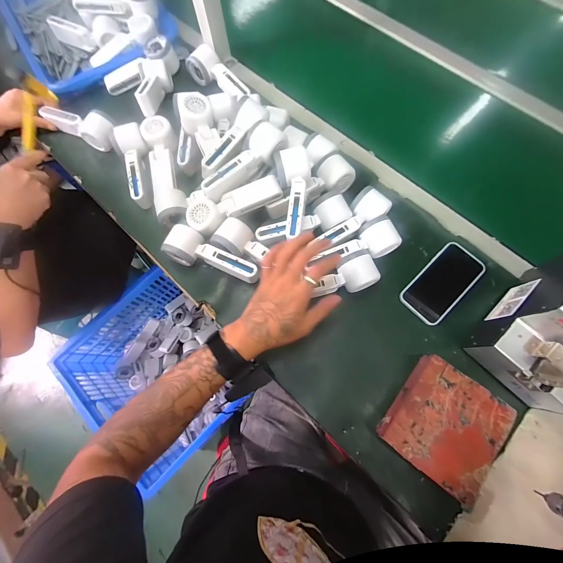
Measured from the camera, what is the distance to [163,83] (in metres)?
0.570

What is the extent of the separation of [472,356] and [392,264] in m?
0.188

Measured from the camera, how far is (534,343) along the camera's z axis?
1.217ft

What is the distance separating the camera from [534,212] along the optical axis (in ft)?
2.483

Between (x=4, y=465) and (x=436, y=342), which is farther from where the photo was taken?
(x=4, y=465)

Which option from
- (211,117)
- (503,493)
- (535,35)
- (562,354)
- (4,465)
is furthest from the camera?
(4,465)

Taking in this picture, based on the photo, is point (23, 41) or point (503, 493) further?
point (23, 41)

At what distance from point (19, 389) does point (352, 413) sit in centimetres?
125.8

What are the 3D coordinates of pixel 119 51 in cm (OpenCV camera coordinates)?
(-35.9, -51.0, 62.4)

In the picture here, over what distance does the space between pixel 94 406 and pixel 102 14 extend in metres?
0.928

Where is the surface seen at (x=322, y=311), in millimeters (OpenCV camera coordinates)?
(58, 43, 395)

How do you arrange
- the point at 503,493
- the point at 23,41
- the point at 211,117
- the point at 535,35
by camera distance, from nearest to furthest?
the point at 503,493, the point at 211,117, the point at 23,41, the point at 535,35

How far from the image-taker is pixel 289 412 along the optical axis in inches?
21.82

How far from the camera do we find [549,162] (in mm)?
659

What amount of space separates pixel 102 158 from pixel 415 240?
63.3cm

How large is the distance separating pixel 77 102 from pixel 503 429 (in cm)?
99.2

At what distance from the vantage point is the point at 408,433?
0.382 metres

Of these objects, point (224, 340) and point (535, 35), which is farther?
point (535, 35)

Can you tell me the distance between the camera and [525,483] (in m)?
0.385

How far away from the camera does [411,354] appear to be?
452 millimetres

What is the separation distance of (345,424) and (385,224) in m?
0.320

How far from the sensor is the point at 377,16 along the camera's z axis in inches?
27.57

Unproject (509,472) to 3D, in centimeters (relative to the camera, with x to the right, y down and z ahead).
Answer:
(32.1, 26.8, 39.5)
